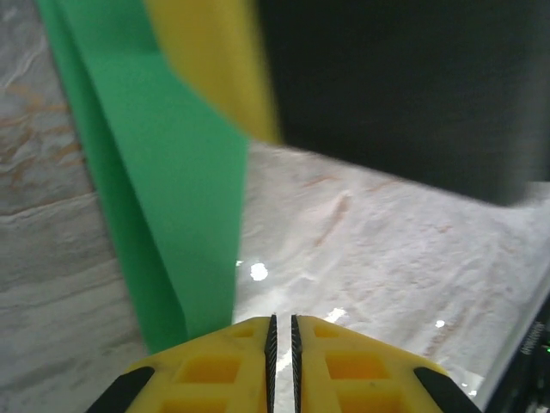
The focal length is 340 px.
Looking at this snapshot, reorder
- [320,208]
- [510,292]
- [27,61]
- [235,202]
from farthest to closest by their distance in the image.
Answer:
[510,292]
[320,208]
[235,202]
[27,61]

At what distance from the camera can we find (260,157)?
0.10 meters

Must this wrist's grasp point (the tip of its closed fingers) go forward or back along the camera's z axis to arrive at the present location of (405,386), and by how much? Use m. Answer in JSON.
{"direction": "back", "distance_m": 0.037}

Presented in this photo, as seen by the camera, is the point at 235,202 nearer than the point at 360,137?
No

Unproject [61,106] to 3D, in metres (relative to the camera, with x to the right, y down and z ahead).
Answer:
(-0.046, -0.021, 0.070)

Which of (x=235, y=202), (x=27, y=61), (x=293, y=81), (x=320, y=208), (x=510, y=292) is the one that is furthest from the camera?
(x=510, y=292)

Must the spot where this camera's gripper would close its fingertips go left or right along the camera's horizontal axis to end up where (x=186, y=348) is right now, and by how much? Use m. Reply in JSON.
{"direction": "left", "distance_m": 0.020}

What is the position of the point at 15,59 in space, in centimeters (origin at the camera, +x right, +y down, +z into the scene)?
(-5.1, -2.8, 6.4)

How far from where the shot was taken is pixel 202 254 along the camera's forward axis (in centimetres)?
9.3

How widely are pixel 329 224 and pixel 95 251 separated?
7.8cm

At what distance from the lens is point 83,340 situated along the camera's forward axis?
7.8 centimetres

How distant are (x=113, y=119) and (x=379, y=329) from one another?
13.8cm

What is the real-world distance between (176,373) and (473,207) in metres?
0.20

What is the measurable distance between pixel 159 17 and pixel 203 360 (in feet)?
0.22

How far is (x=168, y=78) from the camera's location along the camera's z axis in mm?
82

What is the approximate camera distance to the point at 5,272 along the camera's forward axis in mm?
67

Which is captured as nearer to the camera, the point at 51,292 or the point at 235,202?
the point at 51,292

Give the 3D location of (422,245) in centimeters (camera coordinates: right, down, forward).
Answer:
(7.2, 2.0, 17.0)

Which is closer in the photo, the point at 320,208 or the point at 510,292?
the point at 320,208

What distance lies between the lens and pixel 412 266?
16.7 centimetres

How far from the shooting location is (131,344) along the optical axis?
0.09 m

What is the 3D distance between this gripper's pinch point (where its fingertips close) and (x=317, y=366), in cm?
3.2

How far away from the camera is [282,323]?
117 mm

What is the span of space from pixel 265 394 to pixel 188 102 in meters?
0.07

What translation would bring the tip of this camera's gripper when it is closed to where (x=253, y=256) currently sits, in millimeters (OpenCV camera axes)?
(-9, -19, 13)

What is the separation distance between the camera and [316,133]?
45 millimetres
